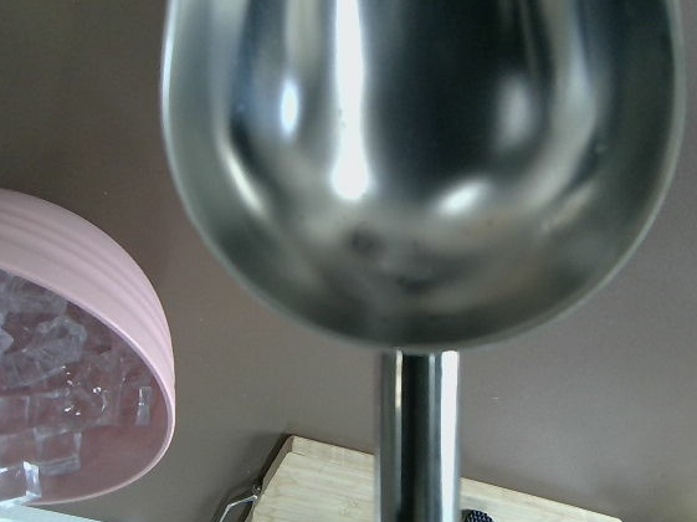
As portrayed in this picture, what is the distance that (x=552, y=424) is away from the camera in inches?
17.69

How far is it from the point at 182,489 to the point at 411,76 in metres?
0.446

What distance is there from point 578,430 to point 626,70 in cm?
39.9

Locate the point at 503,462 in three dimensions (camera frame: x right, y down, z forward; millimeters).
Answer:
(129, 168, 474)

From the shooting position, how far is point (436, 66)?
5.06 inches

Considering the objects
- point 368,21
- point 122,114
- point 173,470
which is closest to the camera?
point 368,21

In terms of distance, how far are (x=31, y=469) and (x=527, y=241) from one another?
33.1cm

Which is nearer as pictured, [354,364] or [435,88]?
[435,88]

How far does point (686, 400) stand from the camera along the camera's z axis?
441 mm

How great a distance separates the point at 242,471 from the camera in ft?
1.539

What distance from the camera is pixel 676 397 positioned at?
43.7 cm

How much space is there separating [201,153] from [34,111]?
0.237 m

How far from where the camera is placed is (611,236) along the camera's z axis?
11.2cm

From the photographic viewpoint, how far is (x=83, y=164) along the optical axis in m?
0.318

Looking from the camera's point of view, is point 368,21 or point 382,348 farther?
point 368,21

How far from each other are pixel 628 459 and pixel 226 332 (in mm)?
350

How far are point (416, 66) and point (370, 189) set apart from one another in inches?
1.18

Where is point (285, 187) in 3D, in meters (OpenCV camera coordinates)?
(-0.013, -0.016, 0.122)

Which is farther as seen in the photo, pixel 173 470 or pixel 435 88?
pixel 173 470

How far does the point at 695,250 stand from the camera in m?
0.362

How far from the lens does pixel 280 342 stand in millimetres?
393

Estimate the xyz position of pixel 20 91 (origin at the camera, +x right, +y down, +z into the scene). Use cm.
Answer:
(-16.6, -8.6, 29.5)

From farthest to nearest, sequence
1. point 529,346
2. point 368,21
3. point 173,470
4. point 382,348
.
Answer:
point 173,470
point 529,346
point 368,21
point 382,348
